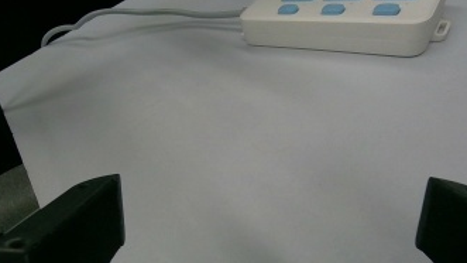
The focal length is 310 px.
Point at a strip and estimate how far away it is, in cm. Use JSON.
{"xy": [344, 17], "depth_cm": 24.0}
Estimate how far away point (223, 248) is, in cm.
17.7
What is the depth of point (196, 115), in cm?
26.5
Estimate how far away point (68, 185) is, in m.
0.254
